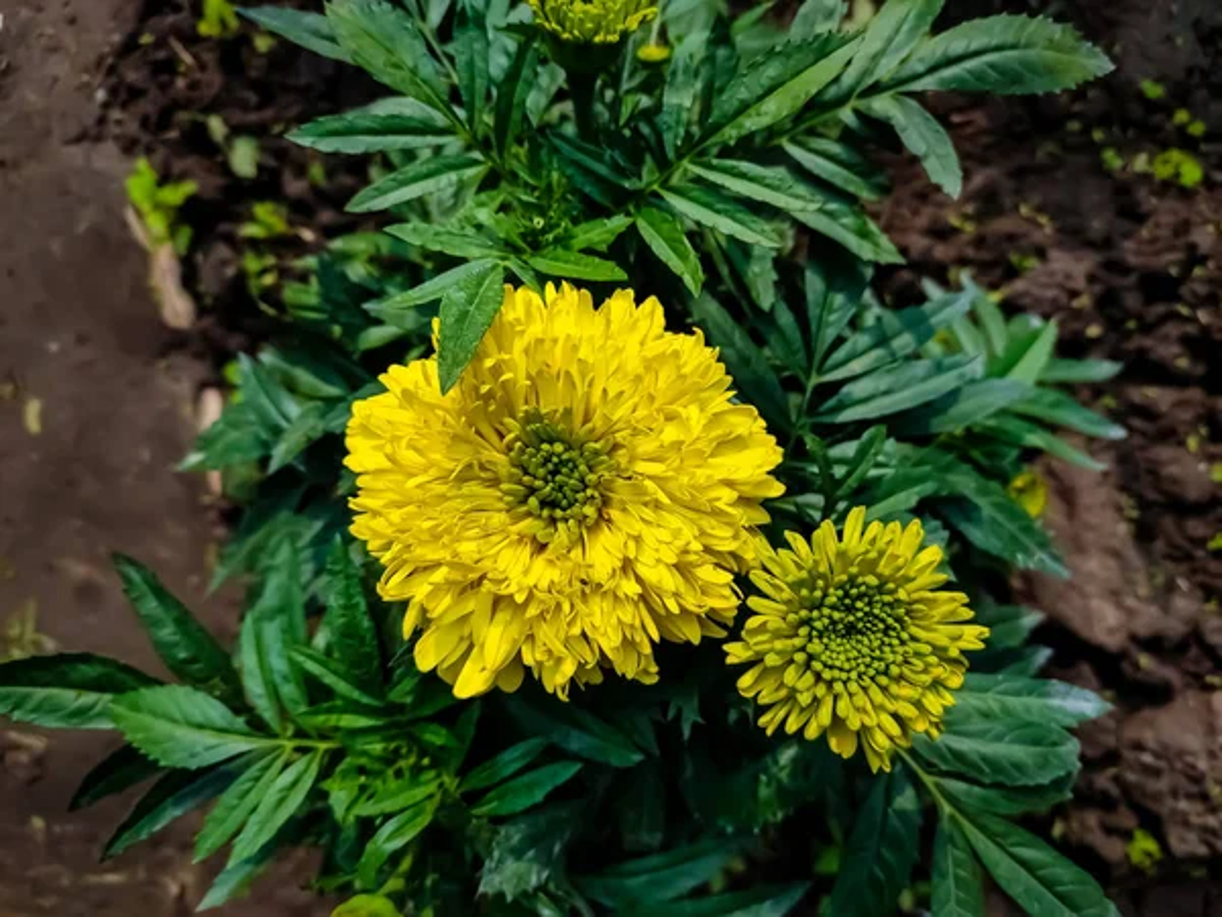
How far should the jaws open to grab the green flower center located at x=852, y=628 (millimeters)?
21 millimetres
How long is the green leaf located at x=1001, y=58 physically (millimeters)?
43 millimetres
Let's figure out how wide the green leaf located at x=1001, y=58 is. (Unit: millimeters)
15 millimetres
How far off is the green leaf located at x=1001, y=58 from the green flower center located at x=852, y=628 (millimeters)?
121 millimetres
Depth estimate for the green flower center located at x=852, y=628, please. (Unit: millimeters)
278 millimetres
